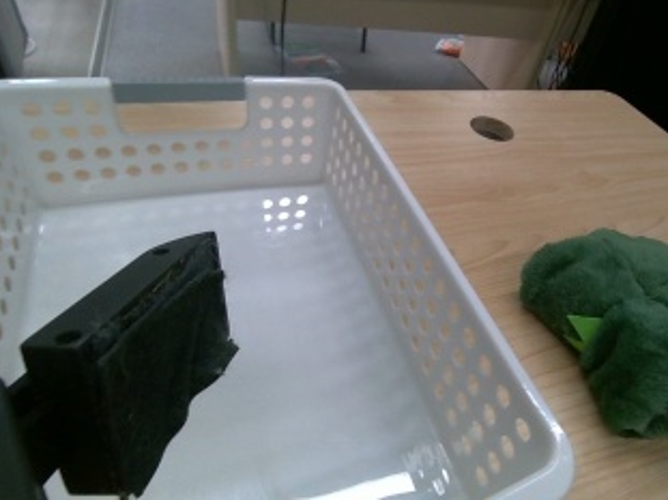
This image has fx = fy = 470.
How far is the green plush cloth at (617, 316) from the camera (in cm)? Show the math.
Actual span ≈ 12.6 cm
Edges: (590, 234), (658, 436)
Span in the image = sqrt((658 - 590)^2 + (436 - 234)^2) = 213 px
Distance from the camera = focal length * actual span / span in the image = 470 * 12.6 / 213 = 27.8 cm
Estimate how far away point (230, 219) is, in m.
0.330
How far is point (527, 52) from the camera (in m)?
1.886
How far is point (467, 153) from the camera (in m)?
0.460
